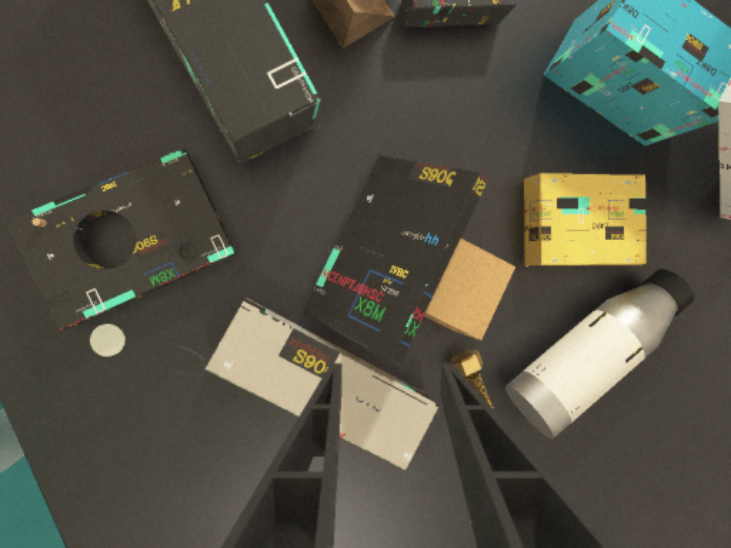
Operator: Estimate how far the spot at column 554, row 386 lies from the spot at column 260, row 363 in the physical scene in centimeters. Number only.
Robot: 17.8
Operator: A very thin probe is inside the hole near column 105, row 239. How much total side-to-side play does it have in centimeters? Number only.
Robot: 3.3
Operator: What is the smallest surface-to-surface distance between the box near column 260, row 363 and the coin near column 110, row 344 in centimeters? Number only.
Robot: 5.2
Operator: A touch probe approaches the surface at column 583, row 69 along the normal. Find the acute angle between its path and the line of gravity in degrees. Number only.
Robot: 90
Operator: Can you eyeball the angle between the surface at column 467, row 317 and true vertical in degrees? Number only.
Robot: 90
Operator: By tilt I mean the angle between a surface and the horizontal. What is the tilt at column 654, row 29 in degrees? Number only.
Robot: 0
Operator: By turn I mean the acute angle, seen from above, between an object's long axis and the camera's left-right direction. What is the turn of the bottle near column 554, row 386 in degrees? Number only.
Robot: 37
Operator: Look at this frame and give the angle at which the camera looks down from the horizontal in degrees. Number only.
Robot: 80
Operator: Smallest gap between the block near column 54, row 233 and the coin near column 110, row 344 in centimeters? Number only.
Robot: 0.6
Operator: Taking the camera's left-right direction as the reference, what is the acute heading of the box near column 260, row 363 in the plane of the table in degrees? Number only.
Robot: 29
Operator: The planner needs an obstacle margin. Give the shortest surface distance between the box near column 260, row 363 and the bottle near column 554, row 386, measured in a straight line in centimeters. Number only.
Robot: 5.2
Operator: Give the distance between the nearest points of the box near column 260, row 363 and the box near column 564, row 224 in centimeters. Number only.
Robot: 11.0
